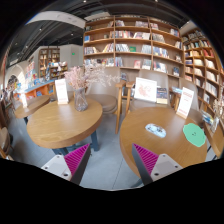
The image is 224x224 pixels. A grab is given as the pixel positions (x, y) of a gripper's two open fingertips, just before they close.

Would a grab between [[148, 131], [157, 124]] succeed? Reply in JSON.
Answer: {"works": true}

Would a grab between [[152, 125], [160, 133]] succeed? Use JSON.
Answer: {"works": false, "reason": "finger_hits_object"}

